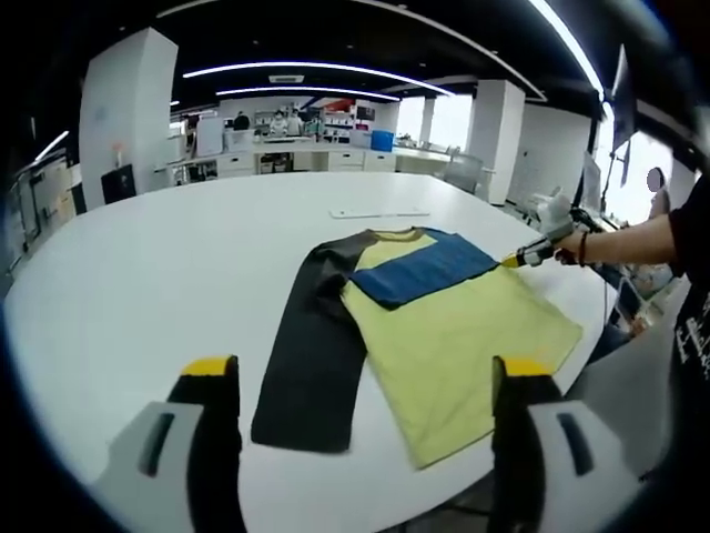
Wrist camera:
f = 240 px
1. How far from the blue sleeve at <427, 270> is the dark sleeve at <311, 366> (cm)?
26.1 cm
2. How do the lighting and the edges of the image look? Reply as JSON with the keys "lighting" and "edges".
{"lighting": "bright indoor light from ceiling strips and windows", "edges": "curved and darkened by a wide-angle lens"}
3. Compute the depth of the blue sleeve at <427, 270> in camera coordinates. Use cm.
40.0 cm
4. Check: the point at <445, 333> nearer than 70 cm to camera?
yes
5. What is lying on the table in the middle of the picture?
It is a long-sleeved top with a yellow-green body.
6. which of the spot at pixel <516, 110> and the dark sleeve at <311, 366> does the camera see from farther away
the spot at pixel <516, 110>
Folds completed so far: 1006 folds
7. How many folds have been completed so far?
1006 folds
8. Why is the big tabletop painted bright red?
The tabletop isn't red; it is white.
